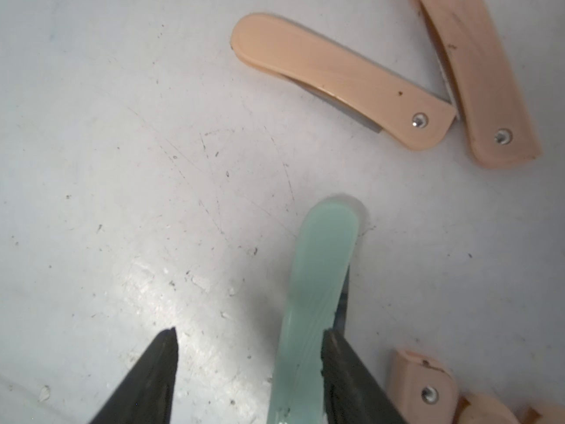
If I wanted my jaws lined up with the mint-green knife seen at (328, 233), how far would I slide sideways in inches?
1.2 inches right

In the hand cam, gripper up or down to aim squarely at the mint-green knife?
up

